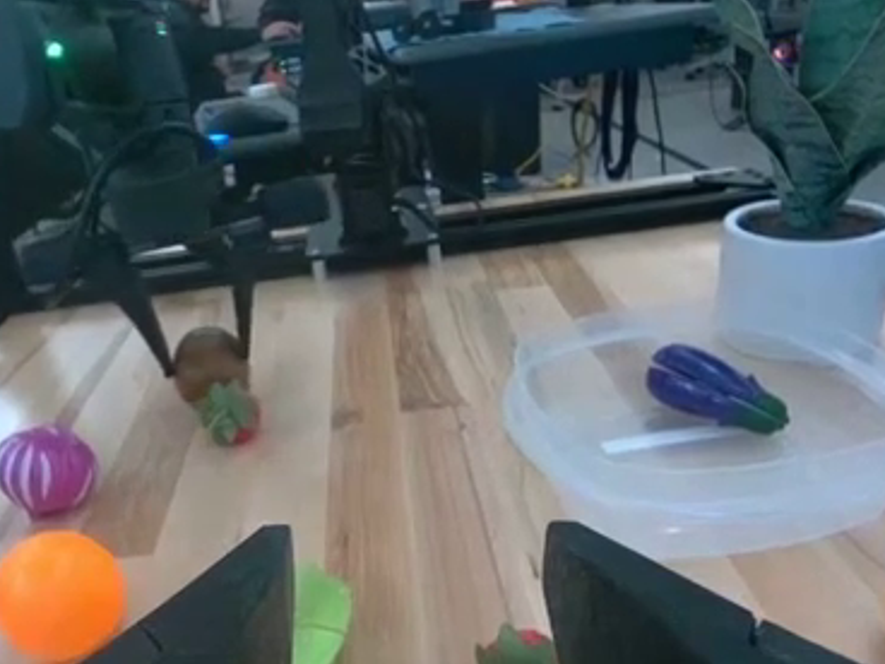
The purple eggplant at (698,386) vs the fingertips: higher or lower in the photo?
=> higher
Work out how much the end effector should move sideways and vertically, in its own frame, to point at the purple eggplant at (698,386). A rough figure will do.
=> 17 cm to the right and 7 cm down
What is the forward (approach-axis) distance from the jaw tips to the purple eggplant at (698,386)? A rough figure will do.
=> 29 cm
